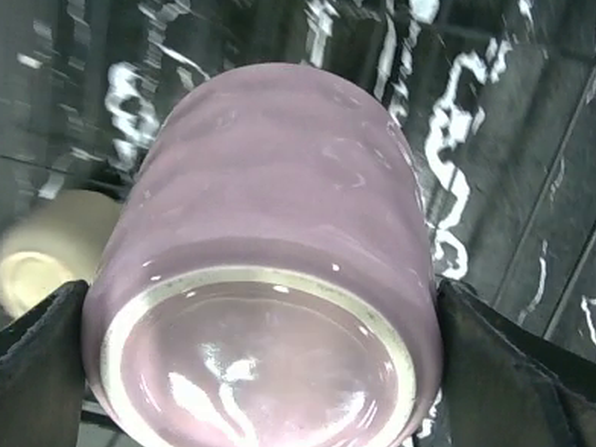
The estimated depth of the point at [529, 149] from the camera is 29.6 cm.
The distance between the camera and the point at [47, 9] comes out to 30.8 cm.
From the lens, the point at [247, 212] is about 11.8 cm away.
